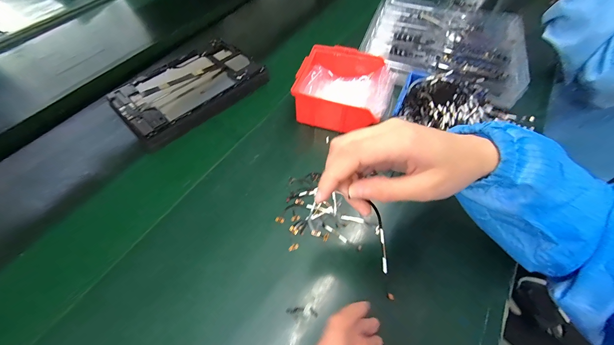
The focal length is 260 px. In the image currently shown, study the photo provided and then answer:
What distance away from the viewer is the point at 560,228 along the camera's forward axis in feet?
0.712

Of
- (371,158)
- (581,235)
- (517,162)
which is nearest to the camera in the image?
(371,158)

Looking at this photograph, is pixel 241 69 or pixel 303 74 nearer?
pixel 303 74

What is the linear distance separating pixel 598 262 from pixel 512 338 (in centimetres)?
39.3

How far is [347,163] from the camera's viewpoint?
0.568 feet

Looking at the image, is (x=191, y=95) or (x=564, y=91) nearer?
(x=191, y=95)

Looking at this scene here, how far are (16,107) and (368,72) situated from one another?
105.8 centimetres

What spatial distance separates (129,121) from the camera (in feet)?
1.332

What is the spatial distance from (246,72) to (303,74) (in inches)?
5.15

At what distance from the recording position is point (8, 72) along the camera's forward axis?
30.10 inches

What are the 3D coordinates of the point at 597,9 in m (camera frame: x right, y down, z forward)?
(0.438, -0.246, 0.389)

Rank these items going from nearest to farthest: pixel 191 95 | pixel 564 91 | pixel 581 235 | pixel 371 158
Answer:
pixel 371 158, pixel 581 235, pixel 191 95, pixel 564 91

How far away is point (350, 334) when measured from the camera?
185 mm

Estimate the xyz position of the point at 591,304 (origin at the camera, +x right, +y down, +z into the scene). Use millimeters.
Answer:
(267, 124, 242)

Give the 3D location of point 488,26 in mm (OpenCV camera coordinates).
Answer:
(359, -290, 510)

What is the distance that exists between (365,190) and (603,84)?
515 millimetres

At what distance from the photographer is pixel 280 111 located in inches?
16.74

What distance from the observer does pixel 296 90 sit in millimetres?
372

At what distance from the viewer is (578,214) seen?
0.699 ft

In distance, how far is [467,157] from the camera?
0.632 feet

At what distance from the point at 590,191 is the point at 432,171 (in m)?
0.167

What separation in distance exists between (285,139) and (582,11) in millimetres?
493
